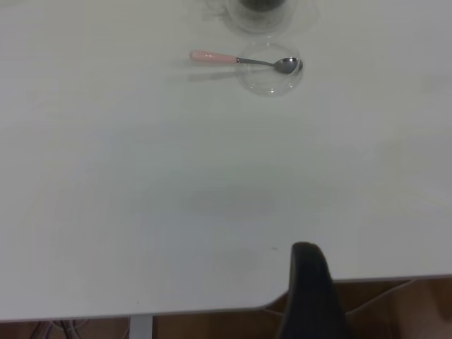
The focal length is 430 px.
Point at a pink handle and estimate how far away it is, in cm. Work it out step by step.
Pixel: (200, 56)
Opposite edges: (190, 54), (236, 60)
Size in the image = √((236 - 190)² + (60 - 54)²) = 46 px
Real size ≈ 6.3 cm
Depth = focal length · real size / size in the image = 430 · 6.3 / 46 = 58.9 cm
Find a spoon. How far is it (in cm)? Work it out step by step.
Pixel: (286, 65)
Opposite edges: (190, 58), (302, 66)
Size in the image = √((302 - 190)² + (66 - 58)²) = 112 px
Real size ≈ 15.2 cm
Depth = focal length · real size / size in the image = 430 · 15.2 / 112 = 58.4 cm
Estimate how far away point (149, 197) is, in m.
0.507
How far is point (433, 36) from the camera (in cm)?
60.4
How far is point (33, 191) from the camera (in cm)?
51.2
